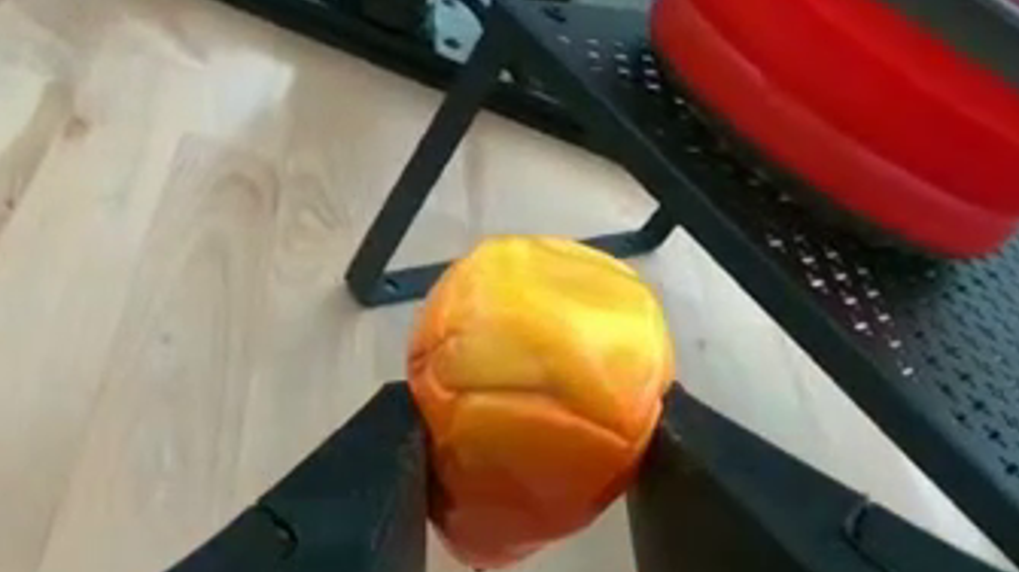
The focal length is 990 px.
The camera's distance to the small orange-yellow fruit comes out to 8.8 centimetres.
For the small orange-yellow fruit, the width is 2.4 centimetres.
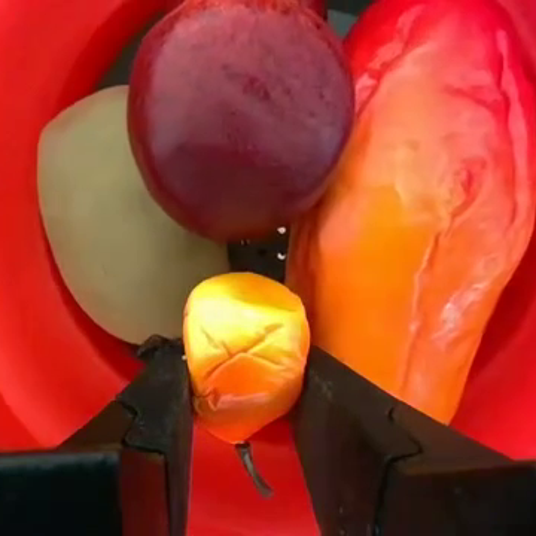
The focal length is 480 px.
The camera's distance to the small yellow-orange fruit comes out to 9.0 centimetres.
For the small yellow-orange fruit, the width is 2.3 centimetres.
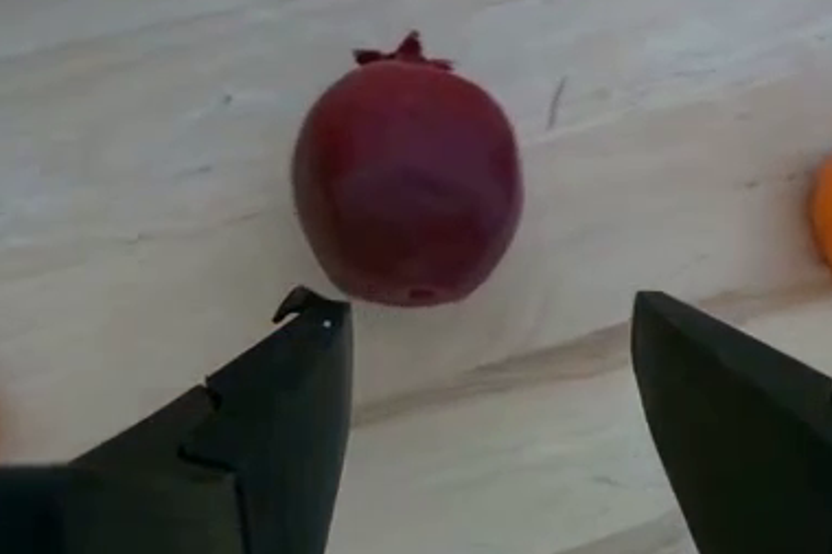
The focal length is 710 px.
The camera's distance to the dark red fruit comes out to 12.6 centimetres.
For the dark red fruit, the width is 4.6 centimetres.
